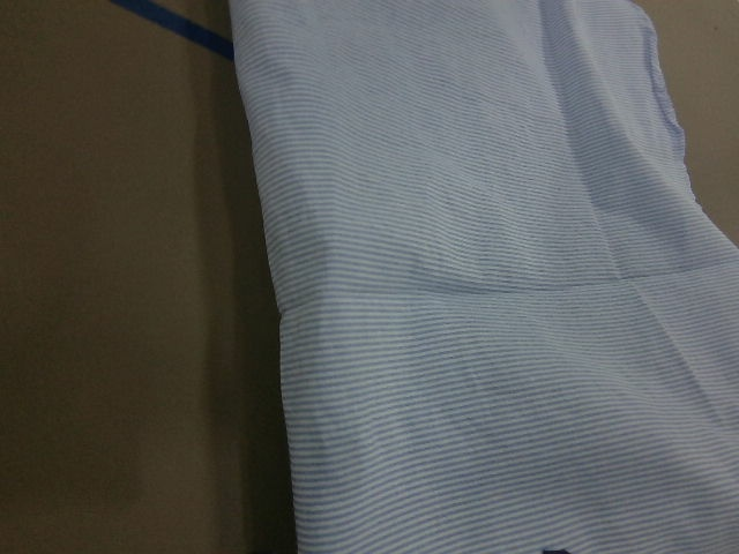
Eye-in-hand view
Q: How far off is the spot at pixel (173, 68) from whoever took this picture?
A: The camera is 0.228 m from the spot at pixel (173, 68).
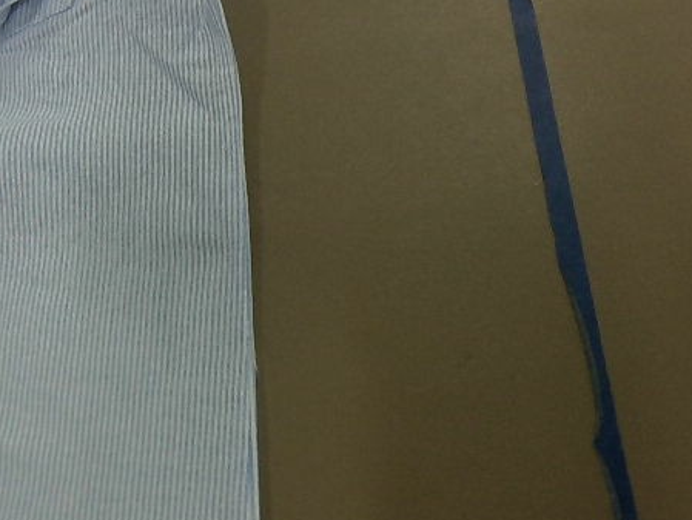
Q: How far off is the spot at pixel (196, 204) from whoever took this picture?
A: The camera is 0.300 m from the spot at pixel (196, 204).
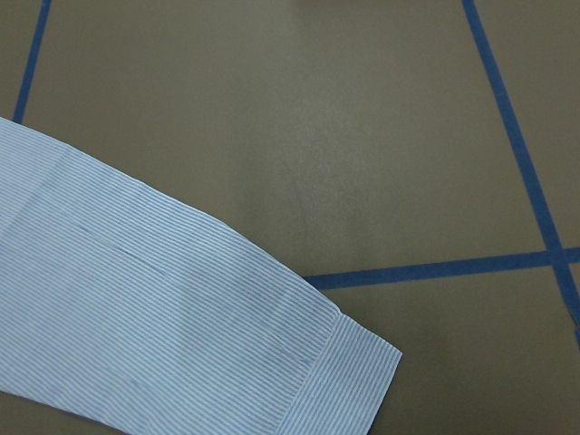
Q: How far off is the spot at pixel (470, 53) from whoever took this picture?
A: The camera is 0.337 m from the spot at pixel (470, 53).
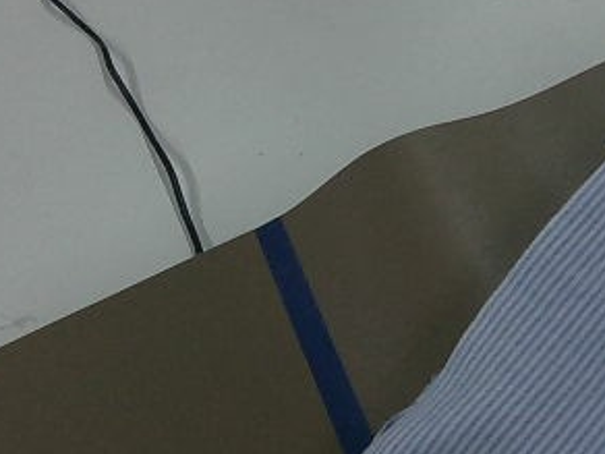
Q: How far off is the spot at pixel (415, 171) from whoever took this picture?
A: The camera is 0.325 m from the spot at pixel (415, 171).
